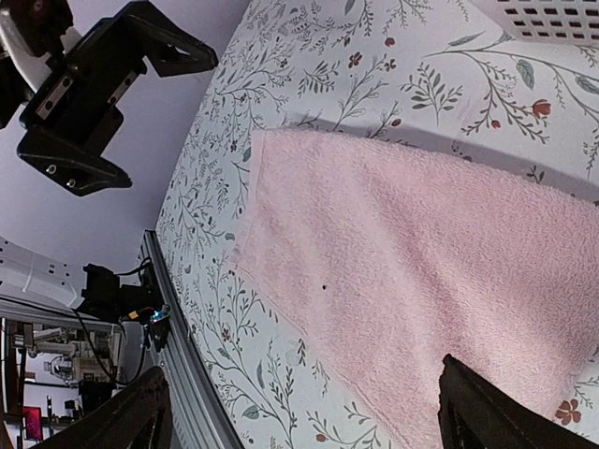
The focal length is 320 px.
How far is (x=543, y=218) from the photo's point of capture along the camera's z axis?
4.77 inches

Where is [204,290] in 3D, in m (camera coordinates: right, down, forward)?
(-0.125, 0.088, 0.395)

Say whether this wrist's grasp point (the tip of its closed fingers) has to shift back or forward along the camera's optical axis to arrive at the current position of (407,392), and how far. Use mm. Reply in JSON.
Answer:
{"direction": "forward", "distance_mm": 64}

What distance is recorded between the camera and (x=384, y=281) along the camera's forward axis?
0.610 feet

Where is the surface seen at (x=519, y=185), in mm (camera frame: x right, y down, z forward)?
(108, -18, 132)

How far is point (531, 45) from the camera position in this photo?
141mm

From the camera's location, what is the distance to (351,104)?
0.256m

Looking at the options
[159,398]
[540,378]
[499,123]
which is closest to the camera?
[159,398]

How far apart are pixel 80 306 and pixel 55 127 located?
38.8cm

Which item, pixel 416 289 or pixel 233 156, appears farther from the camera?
pixel 233 156

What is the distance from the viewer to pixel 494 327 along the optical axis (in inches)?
5.21

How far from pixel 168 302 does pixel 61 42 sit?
1.400 feet

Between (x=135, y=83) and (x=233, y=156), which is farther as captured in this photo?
(x=135, y=83)

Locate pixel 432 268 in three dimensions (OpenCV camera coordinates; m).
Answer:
(0.072, 0.025, 0.163)

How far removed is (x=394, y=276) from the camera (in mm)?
181

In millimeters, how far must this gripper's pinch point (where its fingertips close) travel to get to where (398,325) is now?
97

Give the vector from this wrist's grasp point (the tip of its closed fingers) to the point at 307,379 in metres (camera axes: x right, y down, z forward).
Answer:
(0.004, 0.072, 0.139)

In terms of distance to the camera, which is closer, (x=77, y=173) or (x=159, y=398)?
(x=159, y=398)

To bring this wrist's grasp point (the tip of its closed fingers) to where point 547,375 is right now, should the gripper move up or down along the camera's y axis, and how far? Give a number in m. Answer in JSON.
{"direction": "down", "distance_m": 0.020}

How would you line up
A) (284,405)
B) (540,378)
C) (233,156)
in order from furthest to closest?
(233,156) → (284,405) → (540,378)

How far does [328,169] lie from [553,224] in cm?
16.1

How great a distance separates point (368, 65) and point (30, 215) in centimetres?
72.2

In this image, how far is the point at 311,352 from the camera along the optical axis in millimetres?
233

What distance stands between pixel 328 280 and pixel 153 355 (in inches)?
18.32

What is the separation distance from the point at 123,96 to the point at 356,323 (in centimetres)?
61.6

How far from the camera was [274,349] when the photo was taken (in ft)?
0.882

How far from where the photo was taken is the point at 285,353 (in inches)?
10.10
